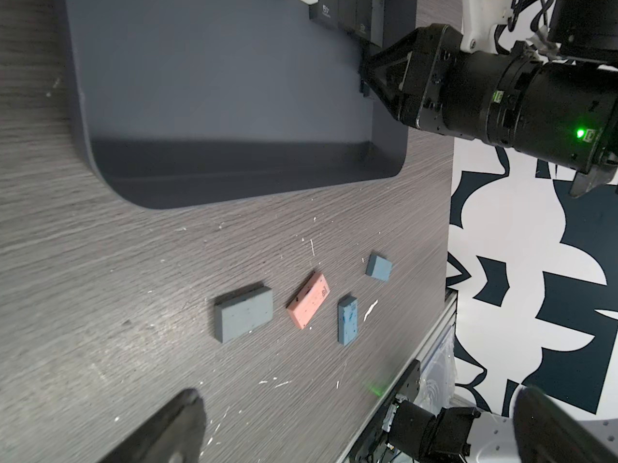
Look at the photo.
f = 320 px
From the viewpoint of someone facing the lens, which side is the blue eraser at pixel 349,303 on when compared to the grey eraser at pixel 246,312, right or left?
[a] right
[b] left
b
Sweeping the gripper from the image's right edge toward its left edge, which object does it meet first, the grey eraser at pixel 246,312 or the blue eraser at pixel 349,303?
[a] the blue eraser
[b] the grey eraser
a
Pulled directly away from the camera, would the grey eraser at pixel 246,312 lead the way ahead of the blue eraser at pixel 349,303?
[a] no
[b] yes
a
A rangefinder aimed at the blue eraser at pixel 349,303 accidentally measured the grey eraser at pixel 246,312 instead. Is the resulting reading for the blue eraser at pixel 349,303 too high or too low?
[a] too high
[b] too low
b
